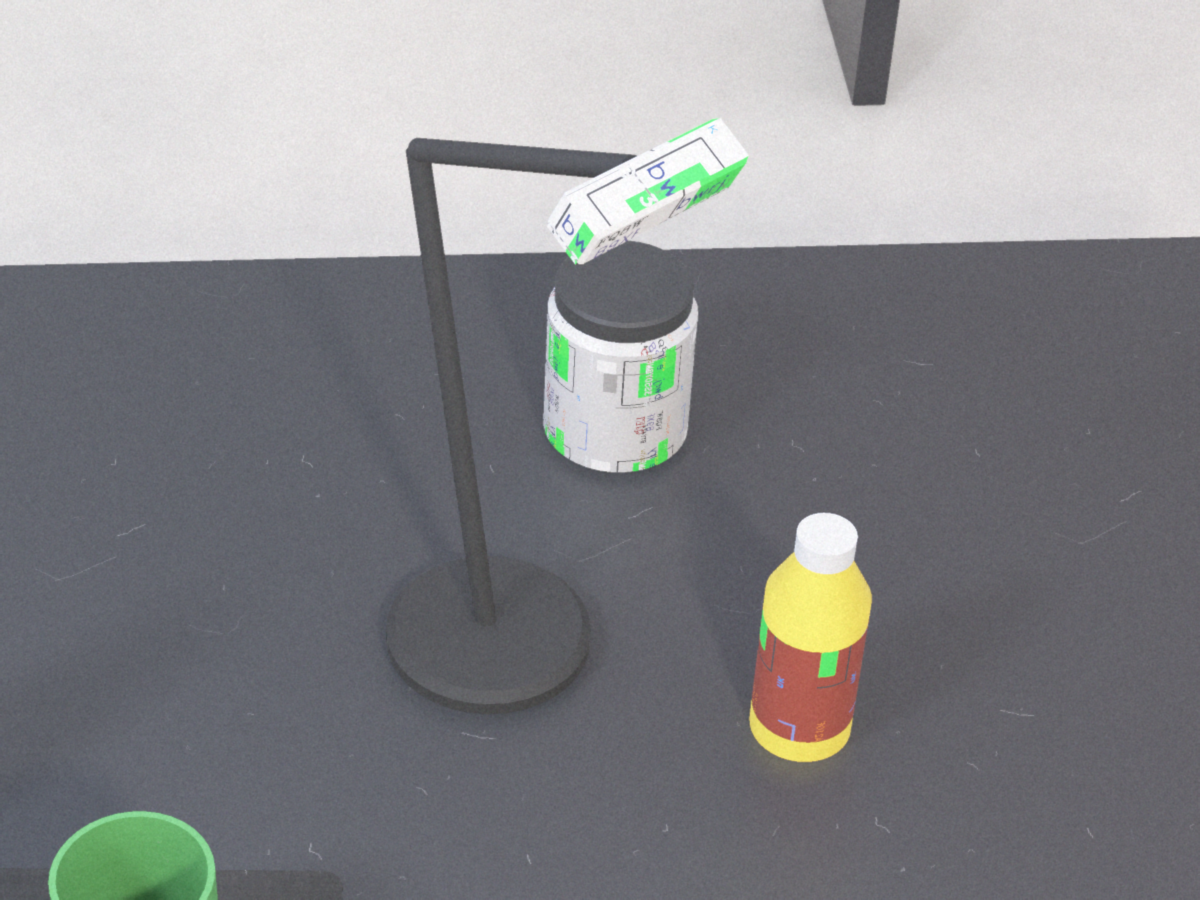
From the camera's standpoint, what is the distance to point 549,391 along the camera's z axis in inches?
60.10

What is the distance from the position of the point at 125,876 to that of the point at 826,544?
0.373 metres

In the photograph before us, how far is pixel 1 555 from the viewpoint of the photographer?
4.813 feet

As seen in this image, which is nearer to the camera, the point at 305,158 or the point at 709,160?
the point at 709,160

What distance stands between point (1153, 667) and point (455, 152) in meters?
0.499

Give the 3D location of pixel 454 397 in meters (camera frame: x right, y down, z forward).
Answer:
(-0.074, -0.027, 1.337)

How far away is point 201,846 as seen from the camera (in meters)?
1.175

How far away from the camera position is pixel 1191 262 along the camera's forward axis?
1713mm

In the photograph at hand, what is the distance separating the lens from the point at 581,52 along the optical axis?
116.74 inches

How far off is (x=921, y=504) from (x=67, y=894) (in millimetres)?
575

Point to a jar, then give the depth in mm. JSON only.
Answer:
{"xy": [620, 358], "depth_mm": 1473}

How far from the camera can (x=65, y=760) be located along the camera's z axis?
53.51 inches

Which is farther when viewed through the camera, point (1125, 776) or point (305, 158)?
point (305, 158)

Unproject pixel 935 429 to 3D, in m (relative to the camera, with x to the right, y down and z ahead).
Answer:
(0.201, -0.012, 1.580)

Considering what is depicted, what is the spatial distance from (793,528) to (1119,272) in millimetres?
335

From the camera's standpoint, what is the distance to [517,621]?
1.422 meters

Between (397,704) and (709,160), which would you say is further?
(397,704)

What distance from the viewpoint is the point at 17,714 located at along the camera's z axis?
1381 mm
